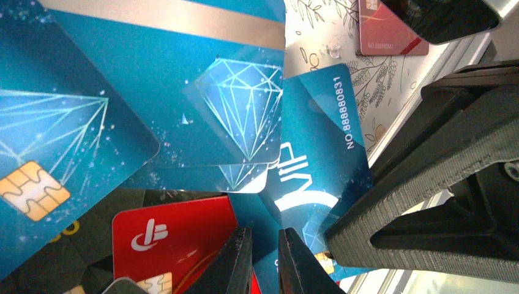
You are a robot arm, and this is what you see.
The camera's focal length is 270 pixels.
To touch the red VIP card at x=388, y=38 and then the teal VIP card at x=190, y=64, should the gripper travel to the left or right?
left
Splitting the photo into two halves along a vertical line through the gripper, is the red VIP card at x=388, y=38 missing from the left or right part?
left
If the teal VIP card at x=190, y=64 had been mistakenly moved to exactly where the blue VIP card at x=78, y=142 is, which way would it need to go back in the image, left or right?
right
Which side of the photo, top or bottom, should a crop start from so that the red VIP card at x=388, y=38 disappears before the blue VIP card at x=78, y=142?
top
Would a small leftward shift of the gripper, as seen by the wrist camera, take it away from or toward the blue VIP card at x=78, y=142?
toward
